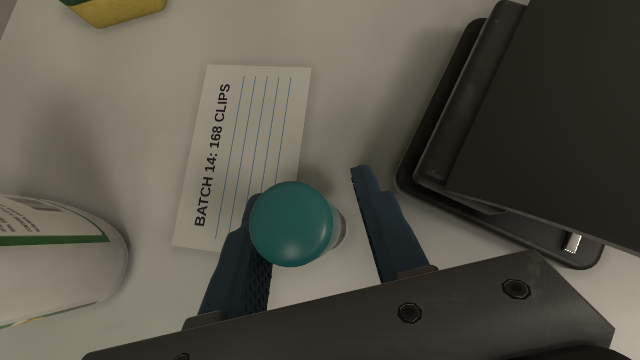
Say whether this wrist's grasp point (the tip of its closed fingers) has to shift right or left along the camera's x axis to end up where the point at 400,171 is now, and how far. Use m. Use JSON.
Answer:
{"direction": "right", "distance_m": 0.048}

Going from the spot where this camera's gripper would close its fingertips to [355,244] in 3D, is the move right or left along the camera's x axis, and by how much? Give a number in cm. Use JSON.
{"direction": "right", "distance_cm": 2.5}

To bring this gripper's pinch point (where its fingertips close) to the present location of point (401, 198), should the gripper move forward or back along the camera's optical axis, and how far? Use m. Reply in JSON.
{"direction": "forward", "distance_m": 0.019}

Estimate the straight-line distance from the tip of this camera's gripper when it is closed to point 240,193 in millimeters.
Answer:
57

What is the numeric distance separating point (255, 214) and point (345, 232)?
76mm

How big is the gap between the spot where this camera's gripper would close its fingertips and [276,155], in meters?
0.047

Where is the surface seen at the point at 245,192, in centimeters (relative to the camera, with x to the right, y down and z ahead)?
(-4.8, 0.8, 18.5)

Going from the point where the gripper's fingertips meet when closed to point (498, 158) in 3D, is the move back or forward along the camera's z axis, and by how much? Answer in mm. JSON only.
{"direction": "back", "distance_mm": 33}

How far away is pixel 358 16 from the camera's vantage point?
199 mm

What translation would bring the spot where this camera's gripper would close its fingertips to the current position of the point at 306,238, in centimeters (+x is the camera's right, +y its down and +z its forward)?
(0.0, 0.8, -7.4)

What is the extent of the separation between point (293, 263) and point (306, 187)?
2.2 cm

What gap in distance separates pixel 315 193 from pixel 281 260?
2.1cm

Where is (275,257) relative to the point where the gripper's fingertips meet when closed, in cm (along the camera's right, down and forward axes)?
(-0.9, 1.3, -7.4)

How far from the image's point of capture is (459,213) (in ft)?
0.500

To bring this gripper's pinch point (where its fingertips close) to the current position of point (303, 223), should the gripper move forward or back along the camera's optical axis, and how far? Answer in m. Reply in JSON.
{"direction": "back", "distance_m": 0.073}

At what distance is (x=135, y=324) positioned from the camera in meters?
0.183

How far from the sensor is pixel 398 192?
17.4cm

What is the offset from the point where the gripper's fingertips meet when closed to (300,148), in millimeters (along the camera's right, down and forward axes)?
(-9, -28, 31)

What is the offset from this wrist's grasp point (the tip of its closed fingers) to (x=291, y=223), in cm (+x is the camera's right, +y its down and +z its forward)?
(-0.4, 0.4, -7.3)

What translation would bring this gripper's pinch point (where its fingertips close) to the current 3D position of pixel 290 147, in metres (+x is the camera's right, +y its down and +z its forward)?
(-0.015, -0.029, 0.032)
